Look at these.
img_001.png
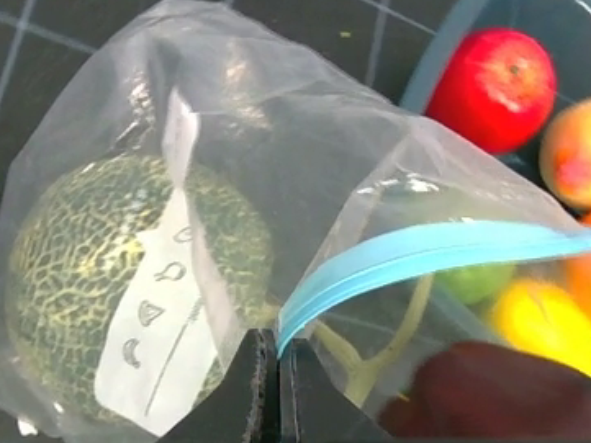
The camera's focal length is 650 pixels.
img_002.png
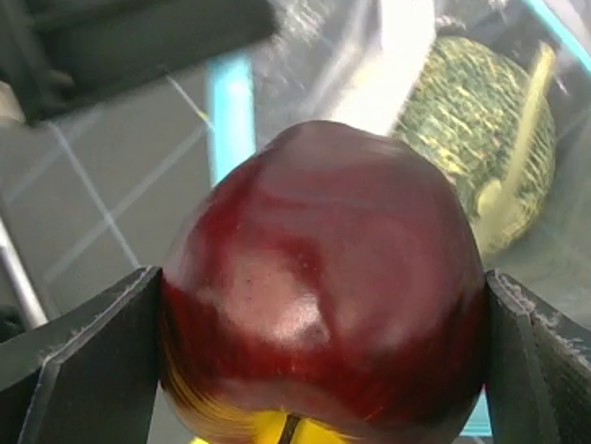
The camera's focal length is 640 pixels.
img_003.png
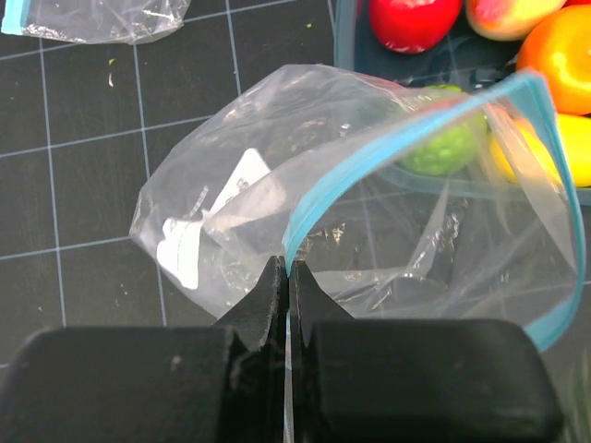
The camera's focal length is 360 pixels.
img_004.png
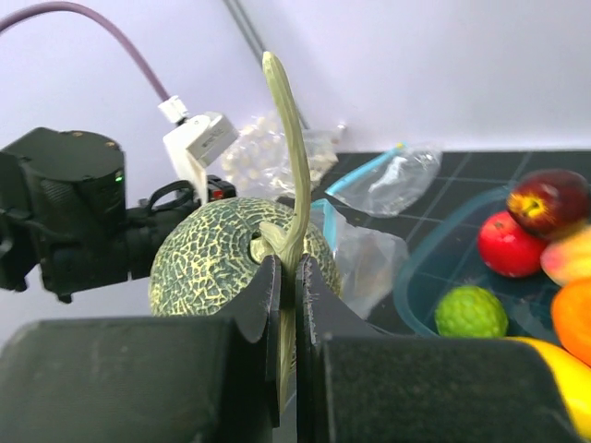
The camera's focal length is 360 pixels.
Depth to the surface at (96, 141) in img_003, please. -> Approx. 37.1 centimetres
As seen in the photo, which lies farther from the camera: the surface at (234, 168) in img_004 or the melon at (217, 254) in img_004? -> The surface at (234, 168) in img_004
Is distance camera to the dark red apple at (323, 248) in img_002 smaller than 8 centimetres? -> No
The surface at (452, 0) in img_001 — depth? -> Approx. 48.2 centimetres
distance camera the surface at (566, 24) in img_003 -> Approx. 27.1 centimetres
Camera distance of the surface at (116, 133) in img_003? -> Approx. 37.0 centimetres
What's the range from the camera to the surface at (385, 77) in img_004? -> Approx. 73.7 centimetres
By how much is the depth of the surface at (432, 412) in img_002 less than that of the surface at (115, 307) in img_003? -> 24.0 centimetres
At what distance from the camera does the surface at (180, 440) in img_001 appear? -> Approx. 8.7 centimetres
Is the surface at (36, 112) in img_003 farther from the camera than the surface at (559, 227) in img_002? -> Yes
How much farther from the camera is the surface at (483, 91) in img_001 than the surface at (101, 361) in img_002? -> 28.5 centimetres
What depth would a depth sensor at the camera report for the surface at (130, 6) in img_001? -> Approx. 37.9 centimetres
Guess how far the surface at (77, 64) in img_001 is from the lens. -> Approx. 35.8 centimetres
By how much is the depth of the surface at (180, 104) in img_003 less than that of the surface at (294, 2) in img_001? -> 5.8 centimetres
